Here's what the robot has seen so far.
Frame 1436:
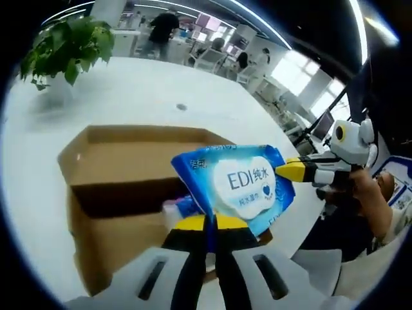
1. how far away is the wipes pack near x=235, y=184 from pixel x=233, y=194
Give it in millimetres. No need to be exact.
11 mm
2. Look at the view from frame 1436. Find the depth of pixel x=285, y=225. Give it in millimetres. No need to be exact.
333 mm
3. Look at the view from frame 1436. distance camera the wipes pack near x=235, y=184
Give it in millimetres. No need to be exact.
137 mm
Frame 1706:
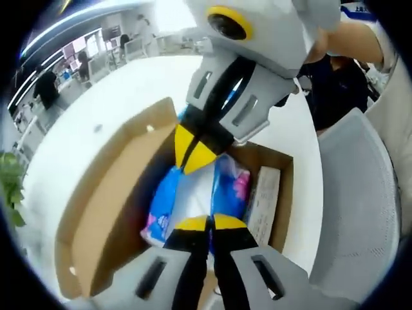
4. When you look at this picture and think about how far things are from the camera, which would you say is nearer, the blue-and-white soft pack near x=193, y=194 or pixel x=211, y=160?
Pixel x=211, y=160
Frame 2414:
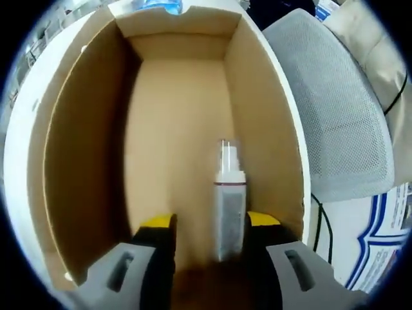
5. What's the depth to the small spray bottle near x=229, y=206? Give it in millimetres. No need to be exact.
110 mm
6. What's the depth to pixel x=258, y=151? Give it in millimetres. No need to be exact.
108 mm
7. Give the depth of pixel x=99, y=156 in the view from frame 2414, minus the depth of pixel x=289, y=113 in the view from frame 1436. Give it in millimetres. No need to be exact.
-2096 mm
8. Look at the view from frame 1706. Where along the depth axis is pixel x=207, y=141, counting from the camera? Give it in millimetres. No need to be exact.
115 mm
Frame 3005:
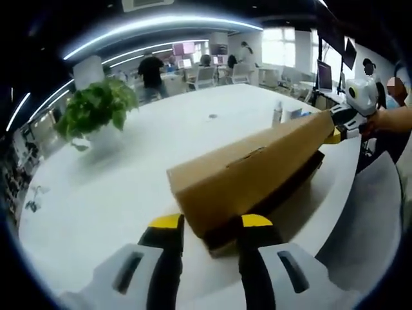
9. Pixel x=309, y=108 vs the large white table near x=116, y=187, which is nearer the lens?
The large white table near x=116, y=187
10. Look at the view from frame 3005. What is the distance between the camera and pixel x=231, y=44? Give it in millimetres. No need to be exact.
4623 mm
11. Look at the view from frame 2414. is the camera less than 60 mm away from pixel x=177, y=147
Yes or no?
No
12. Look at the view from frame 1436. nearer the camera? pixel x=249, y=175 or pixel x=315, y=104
Pixel x=249, y=175
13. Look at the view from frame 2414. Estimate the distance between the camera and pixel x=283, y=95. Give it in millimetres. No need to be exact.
72 mm
